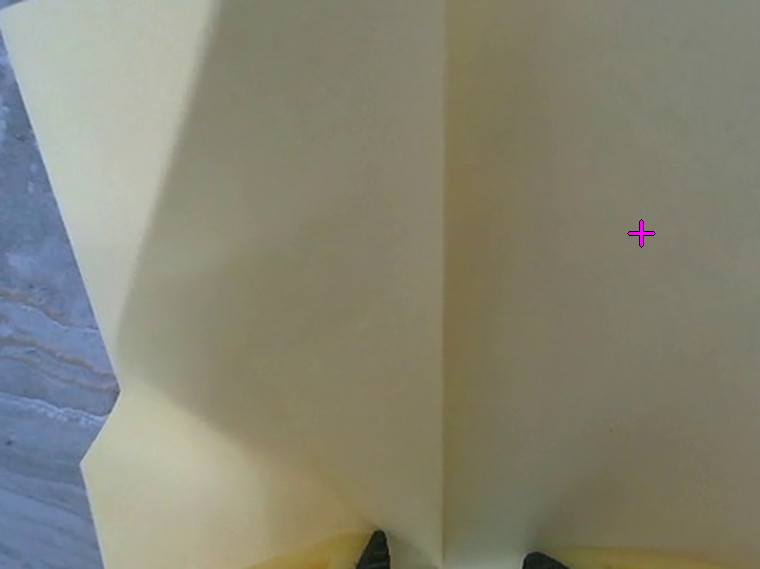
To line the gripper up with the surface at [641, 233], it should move 1 in right and 2 in up.
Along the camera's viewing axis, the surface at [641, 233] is 3 in out.
